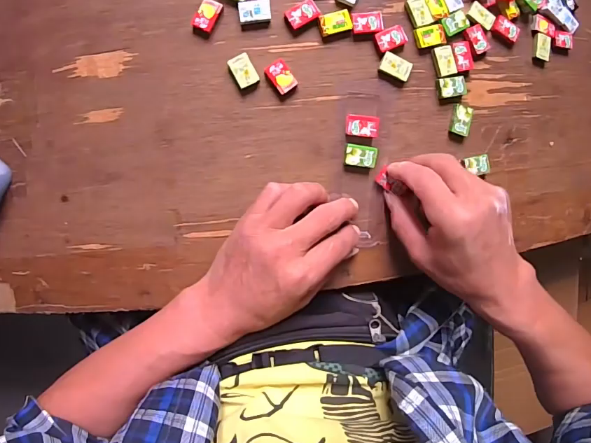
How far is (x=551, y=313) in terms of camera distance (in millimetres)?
309

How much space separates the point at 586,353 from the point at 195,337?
324 mm

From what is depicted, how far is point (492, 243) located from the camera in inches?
11.58

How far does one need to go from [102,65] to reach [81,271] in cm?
18.2

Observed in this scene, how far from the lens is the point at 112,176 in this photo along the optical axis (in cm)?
33.8

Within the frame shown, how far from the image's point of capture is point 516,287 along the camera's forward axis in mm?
309

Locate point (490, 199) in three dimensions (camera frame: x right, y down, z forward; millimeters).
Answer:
(139, -13, 287)

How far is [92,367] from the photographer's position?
0.312 m

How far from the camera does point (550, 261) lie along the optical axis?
55.8 cm

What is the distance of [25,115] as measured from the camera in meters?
0.319

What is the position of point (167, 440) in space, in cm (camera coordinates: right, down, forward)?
(-7.1, 12.6, 21.5)

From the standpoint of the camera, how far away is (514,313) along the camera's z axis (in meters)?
0.308

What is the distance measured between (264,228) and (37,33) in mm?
263

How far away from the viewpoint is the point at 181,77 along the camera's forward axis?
0.327 meters

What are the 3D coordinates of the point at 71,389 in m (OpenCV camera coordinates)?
(-0.180, 0.143, 0.301)

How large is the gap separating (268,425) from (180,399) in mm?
58

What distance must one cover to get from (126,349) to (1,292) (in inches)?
6.28
